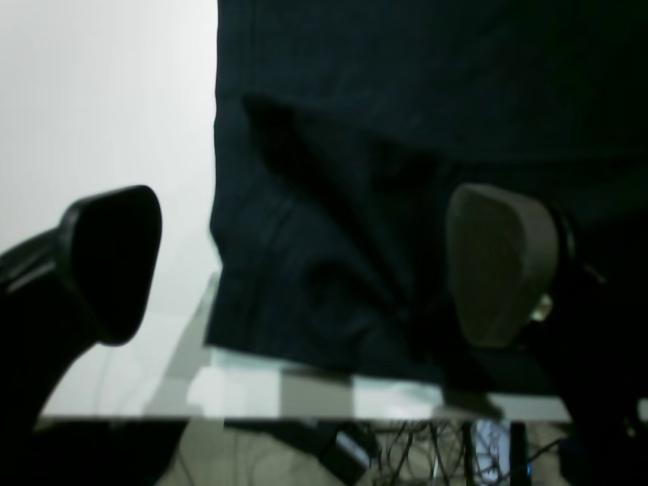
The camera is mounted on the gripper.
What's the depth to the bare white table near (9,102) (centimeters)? 22.3
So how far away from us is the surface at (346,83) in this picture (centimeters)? 19.3
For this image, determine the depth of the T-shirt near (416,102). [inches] 7.4
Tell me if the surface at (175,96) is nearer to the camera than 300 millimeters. Yes
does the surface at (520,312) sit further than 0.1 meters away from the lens No
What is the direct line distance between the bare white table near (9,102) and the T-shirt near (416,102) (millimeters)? 247
